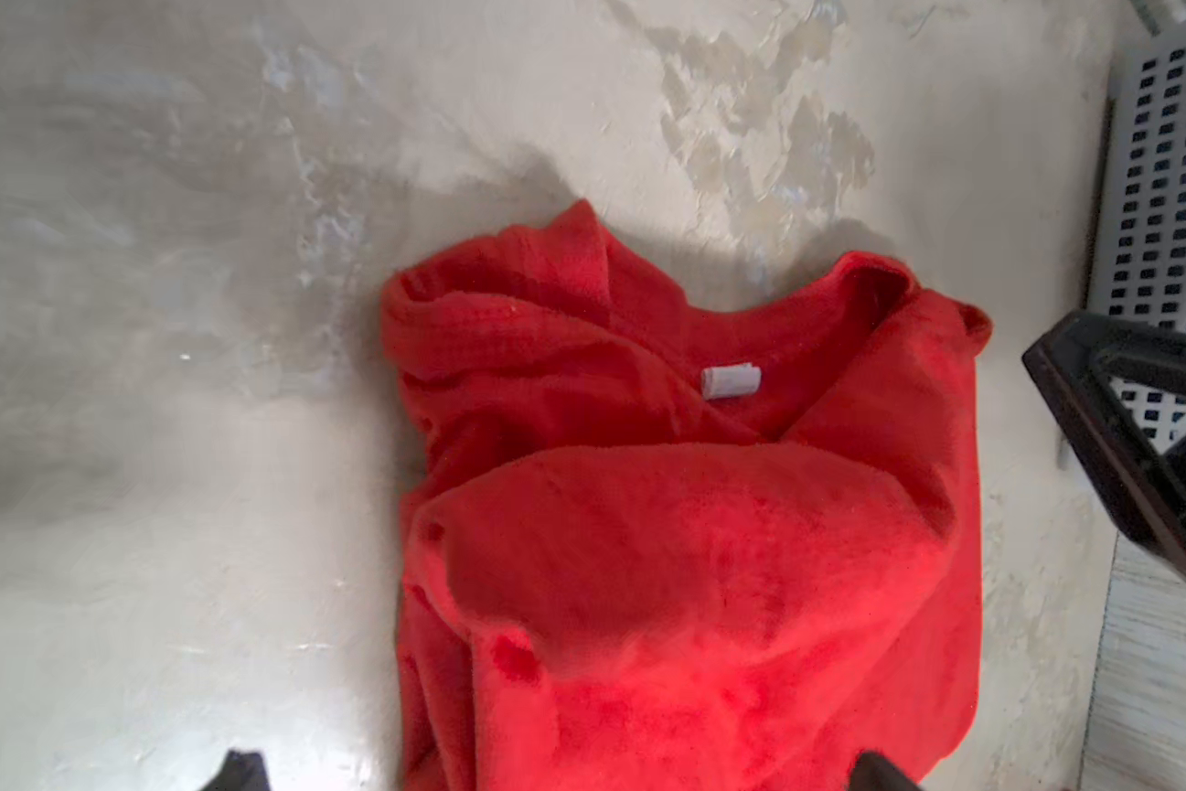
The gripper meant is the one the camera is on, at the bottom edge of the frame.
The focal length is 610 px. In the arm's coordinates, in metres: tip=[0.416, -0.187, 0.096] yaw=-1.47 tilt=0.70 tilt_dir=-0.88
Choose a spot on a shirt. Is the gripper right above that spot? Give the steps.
Shirt: at (665, 609)
Going straight down, the gripper lands at: (371, 607)
Gap right in the picture ≈ 0.038 m
Gap up in the picture ≈ 0.012 m
Picture right, in the arm's axes = (cos(yaw), sin(yaw)) = (cos(-1.47), sin(-1.47)) = (0.101, -0.995)
Picture up, in the arm's axes = (-sin(yaw), cos(yaw)) = (0.995, 0.101)
Move = gap right * picture right + gap up * picture up = 0.038 * (0.101, -0.995) + 0.012 * (0.995, 0.101) = (0.016, -0.037) m
Goal = tip + move = (0.416, -0.187) + (0.016, -0.037) = (0.432, -0.224) m
Distance to move = sqrt(0.016^2 + (-0.037)^2) = 0.040 m
Lined up (within 0.02 m)? 0.040 >= 0.02, so no
